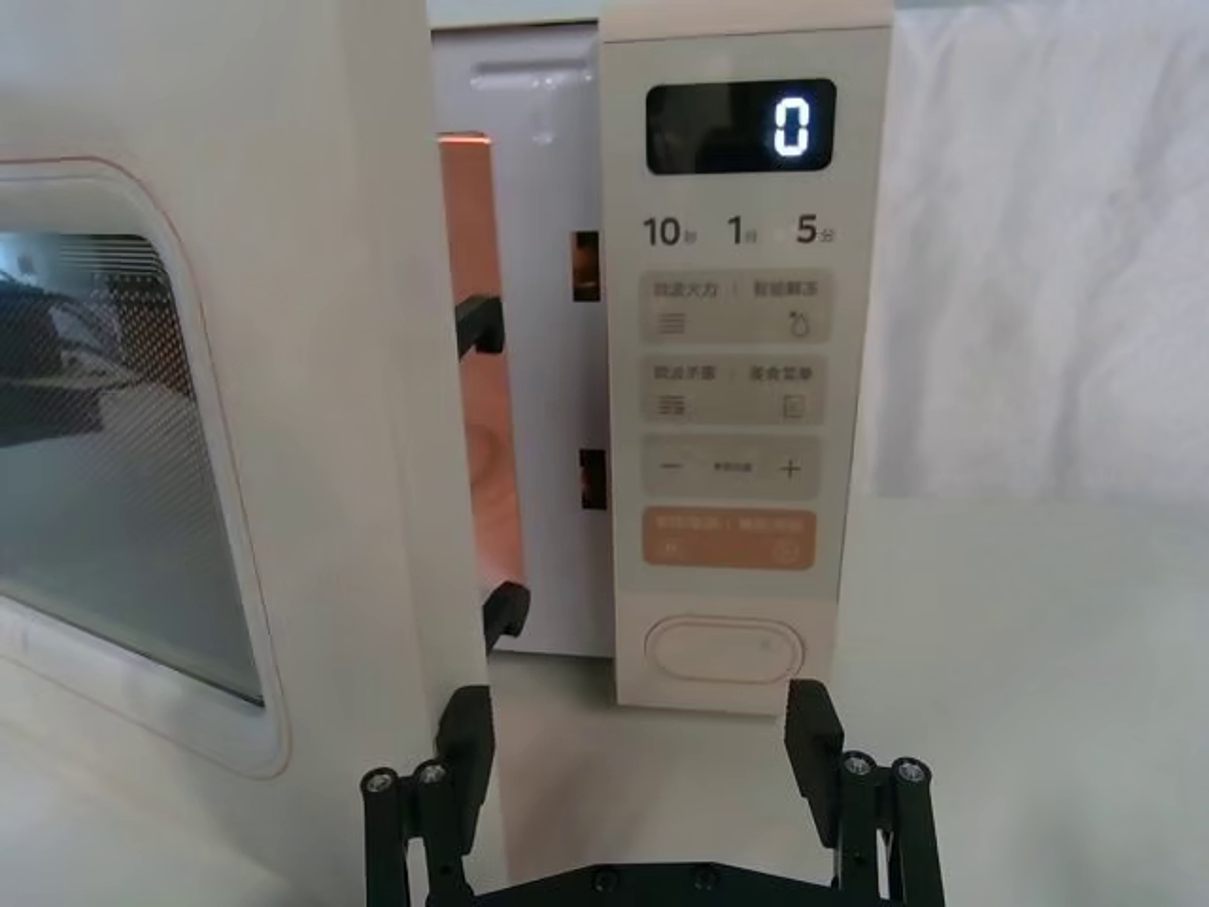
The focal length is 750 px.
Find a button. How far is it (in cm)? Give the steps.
Pixel: (726, 650)
Opposite edges: (645, 650), (803, 650)
Apparent size = 803 - 645 = 158 px
True size: about 5.8 cm
Depth = focal length * true size / apparent size = 750 * 5.8 / 158 = 27.5 cm
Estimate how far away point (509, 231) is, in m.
0.24
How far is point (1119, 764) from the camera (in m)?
0.27
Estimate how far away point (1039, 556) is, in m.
0.41
